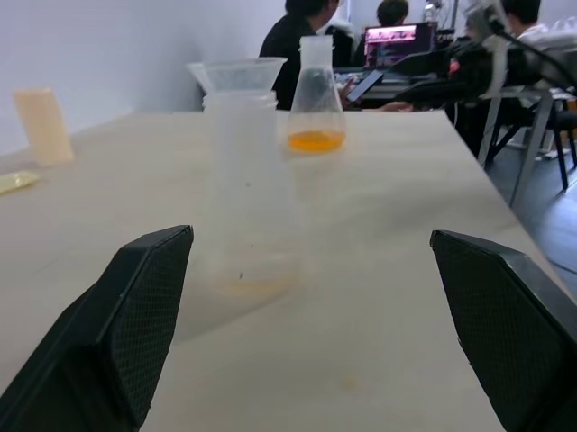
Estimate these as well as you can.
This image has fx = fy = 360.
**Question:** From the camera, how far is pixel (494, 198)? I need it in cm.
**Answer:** Roughly 37.2 centimeters.

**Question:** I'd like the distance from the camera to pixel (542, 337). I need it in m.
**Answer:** It's roughly 0.061 meters from the lens.

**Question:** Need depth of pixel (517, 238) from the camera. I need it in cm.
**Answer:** Close to 29.9 centimeters.

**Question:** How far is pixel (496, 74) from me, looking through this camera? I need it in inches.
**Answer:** Close to 14.5 inches.

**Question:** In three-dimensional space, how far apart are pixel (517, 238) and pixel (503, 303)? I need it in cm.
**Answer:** Just about 27.5 centimeters.

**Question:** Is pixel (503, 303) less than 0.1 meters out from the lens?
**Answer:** Yep.

